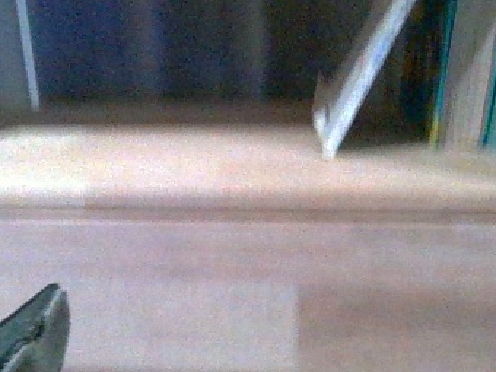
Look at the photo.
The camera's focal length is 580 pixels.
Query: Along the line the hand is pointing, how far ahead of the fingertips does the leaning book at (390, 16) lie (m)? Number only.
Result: 0.35
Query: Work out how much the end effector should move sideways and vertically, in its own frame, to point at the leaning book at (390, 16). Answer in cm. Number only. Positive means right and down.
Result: (+11, +3)
